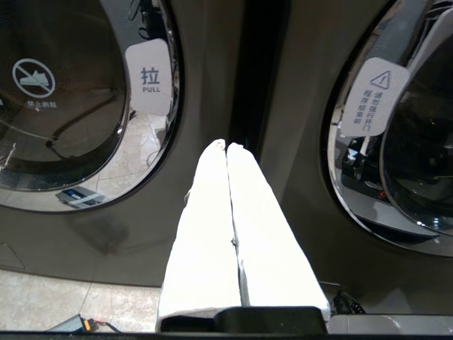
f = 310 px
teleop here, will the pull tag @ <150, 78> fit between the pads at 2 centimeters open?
No

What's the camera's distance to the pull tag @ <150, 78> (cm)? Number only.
38.3

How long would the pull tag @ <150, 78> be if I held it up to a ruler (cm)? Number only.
9.4

